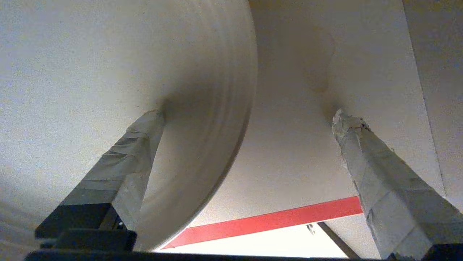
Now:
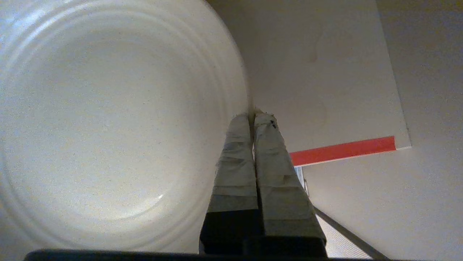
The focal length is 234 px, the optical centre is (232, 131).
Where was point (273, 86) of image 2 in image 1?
[270, 123]
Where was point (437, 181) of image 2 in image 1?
out of view
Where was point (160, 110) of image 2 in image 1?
hidden
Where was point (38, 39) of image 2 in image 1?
out of view
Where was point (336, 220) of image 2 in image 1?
[339, 239]
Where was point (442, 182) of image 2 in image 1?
out of view
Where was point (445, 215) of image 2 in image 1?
out of view
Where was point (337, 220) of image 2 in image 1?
[340, 240]
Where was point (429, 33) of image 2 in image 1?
out of view
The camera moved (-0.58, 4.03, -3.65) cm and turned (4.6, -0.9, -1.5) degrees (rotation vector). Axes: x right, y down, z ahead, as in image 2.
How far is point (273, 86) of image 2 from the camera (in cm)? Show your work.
In image 1: (270, 123)
Lens distortion: small
With the camera's turn undone = (270, 123) rotated by (-4.6, 0.9, 1.5) degrees = (274, 143)
Disparity in y = 143 - 86 = 57 px
Pixels from centre = 143 - 131 = 12 px
Depth = (focal length · move down - pixels from centre · move ahead) / disparity = (234 · 4.03 - 12 · (-3.65)) / 57 = (943.02 - (-43.8)) / 57 = 986.82 / 57 = 17.3 cm
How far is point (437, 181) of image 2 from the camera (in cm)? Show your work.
In image 1: out of view, so can't triangulate
Estimated depth ≈ 13.5 cm
